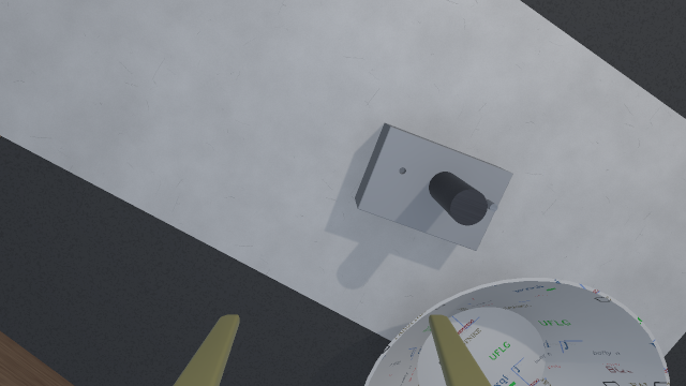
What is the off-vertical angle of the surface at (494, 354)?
90 deg

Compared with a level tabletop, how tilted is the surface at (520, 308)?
49 deg

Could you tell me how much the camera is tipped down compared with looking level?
76 deg

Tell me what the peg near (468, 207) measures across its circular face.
0.022 metres

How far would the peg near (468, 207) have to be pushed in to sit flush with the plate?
0.055 metres

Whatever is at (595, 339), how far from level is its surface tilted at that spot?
50 deg

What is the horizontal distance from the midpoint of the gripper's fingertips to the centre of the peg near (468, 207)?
0.083 metres

